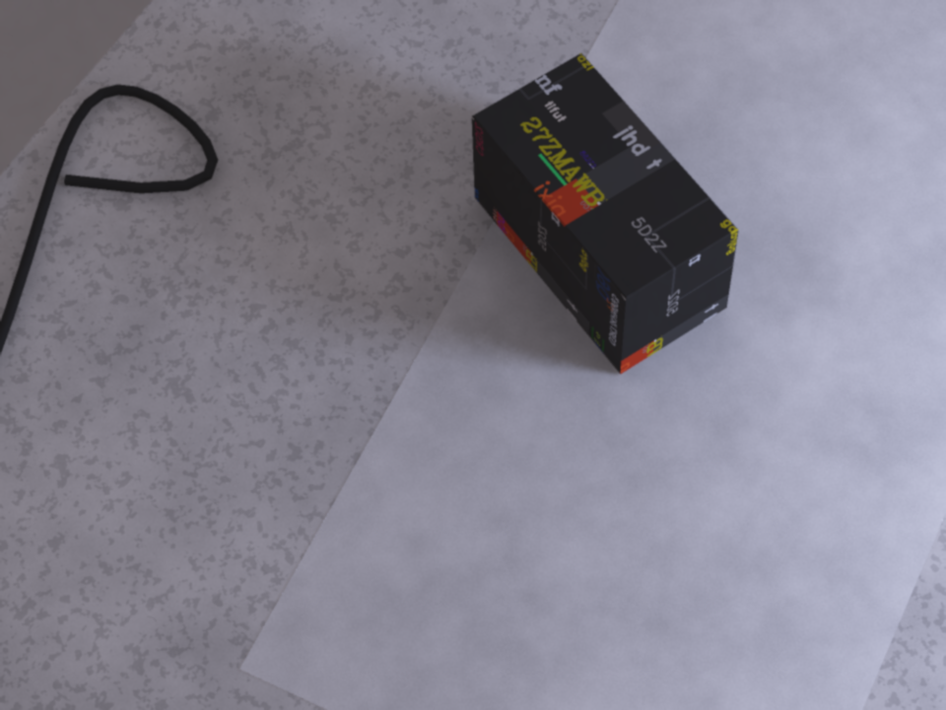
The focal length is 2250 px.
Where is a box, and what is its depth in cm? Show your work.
Pixel: (602, 212)
Edge pixels: (508, 95), (697, 324)
Size in the image = sqrt((697 - 508)^2 + (324 - 95)^2) = 297 px
Real size ≈ 14.7 cm
Depth = focal length * real size / size in the image = 2250 * 14.7 / 297 = 111.4 cm
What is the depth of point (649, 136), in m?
1.09
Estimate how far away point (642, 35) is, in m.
1.21
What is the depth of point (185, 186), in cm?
116.4
